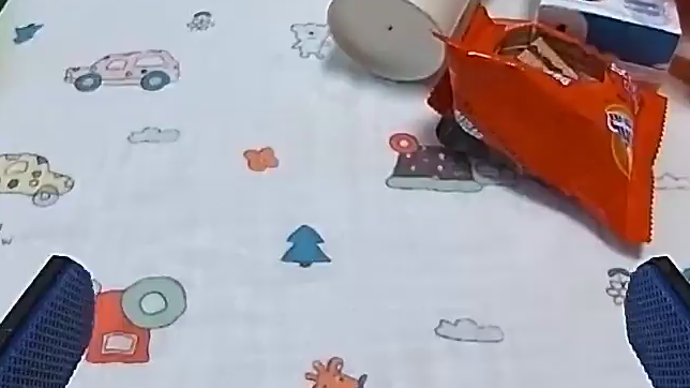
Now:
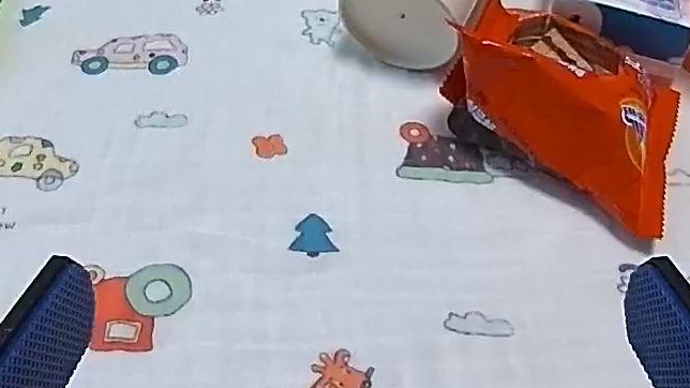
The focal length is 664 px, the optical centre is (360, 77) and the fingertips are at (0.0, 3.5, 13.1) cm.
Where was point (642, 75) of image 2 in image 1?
[628, 81]
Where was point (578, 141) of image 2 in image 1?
[565, 149]
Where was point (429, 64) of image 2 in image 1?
[416, 76]
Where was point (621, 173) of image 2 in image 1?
[609, 178]
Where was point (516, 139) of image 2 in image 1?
[504, 148]
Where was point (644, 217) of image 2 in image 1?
[632, 221]
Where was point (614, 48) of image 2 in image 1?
[600, 56]
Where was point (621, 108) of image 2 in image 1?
[608, 115]
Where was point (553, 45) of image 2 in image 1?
[539, 54]
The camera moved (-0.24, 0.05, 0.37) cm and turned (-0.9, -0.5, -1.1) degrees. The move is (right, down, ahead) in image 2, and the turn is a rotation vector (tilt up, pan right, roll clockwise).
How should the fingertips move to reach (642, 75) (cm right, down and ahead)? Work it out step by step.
Same point in image 1: (628, 81)
Lens distortion: too large to triangulate
Depth by eye ≈ 24.6 cm
Right of the camera ≈ 11.2 cm
Down from the camera ≈ -0.1 cm
From the fingertips = (right, down, depth) − fingertips = (11.2, -0.1, 24.6) − (0.0, 3.5, 13.1) = (11.2, -3.6, 11.5) cm
Between the fingers? no
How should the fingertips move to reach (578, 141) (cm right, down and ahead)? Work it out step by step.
Same point in image 1: (565, 149)
Lens distortion: small
With the camera's turn undone = (565, 149) rotated by (0.9, 0.5, 1.1) degrees = (570, 143)
Shift in x = 570 − 578 = -8 px, too small to triangulate
Depth by eye ≈ 22.2 cm
Right of the camera ≈ 7.6 cm
Down from the camera ≈ 2.3 cm
From the fingertips = (right, down, depth) − fingertips = (7.6, 2.3, 22.2) − (0.0, 3.5, 13.1) = (7.6, -1.2, 9.1) cm
Between the fingers? no
